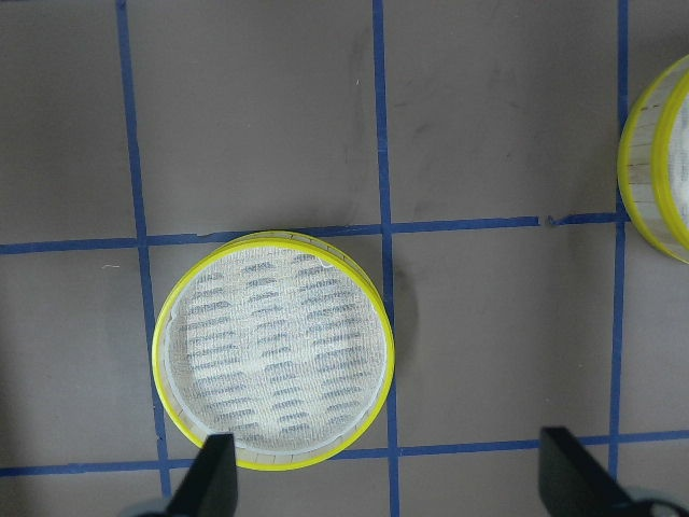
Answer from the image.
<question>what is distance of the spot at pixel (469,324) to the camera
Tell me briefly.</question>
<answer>Close to 0.520 meters.</answer>
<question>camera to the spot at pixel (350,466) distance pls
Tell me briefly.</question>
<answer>Roughly 0.537 meters.</answer>
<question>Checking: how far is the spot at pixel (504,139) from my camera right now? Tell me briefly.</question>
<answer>I'd say 0.495 meters.</answer>
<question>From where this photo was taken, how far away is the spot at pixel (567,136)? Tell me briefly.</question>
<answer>The spot at pixel (567,136) sits about 0.496 meters away.</answer>
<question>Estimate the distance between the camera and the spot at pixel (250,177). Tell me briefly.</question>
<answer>It's 0.494 meters away.</answer>
